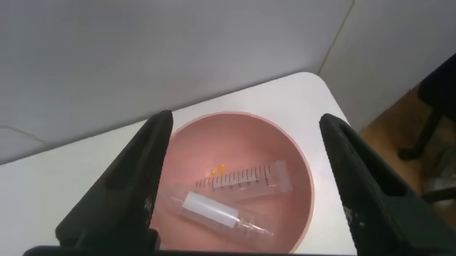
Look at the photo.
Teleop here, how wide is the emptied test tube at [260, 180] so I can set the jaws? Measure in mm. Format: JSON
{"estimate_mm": 32}
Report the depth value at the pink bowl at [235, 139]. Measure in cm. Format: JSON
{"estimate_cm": 25.8}
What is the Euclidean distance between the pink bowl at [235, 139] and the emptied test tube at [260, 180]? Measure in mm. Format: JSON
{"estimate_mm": 54}
